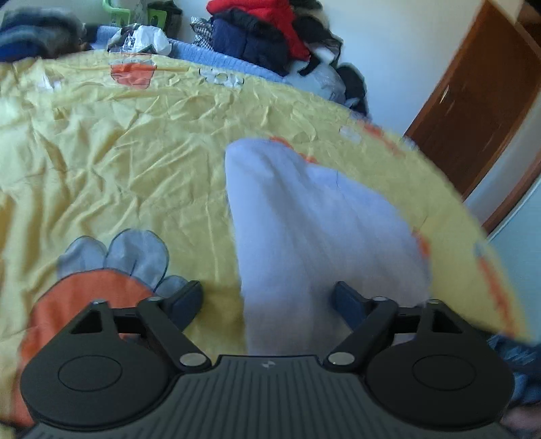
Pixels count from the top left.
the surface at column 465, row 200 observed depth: 72.9 inches
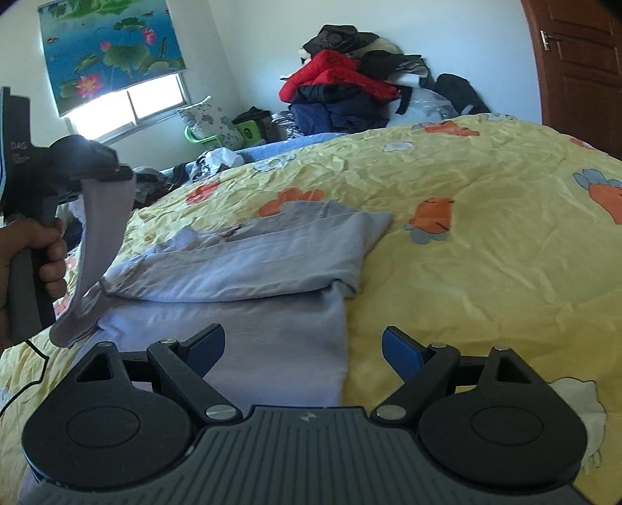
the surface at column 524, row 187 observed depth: 10.4 inches
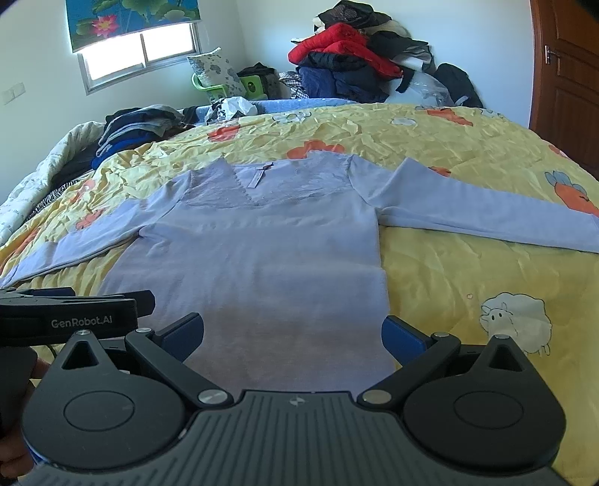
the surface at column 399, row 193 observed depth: 11.7 inches
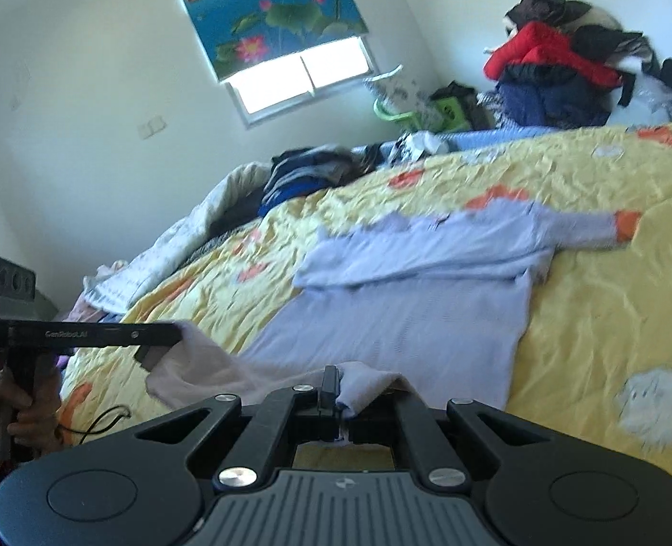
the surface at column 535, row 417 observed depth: 7.2 inches
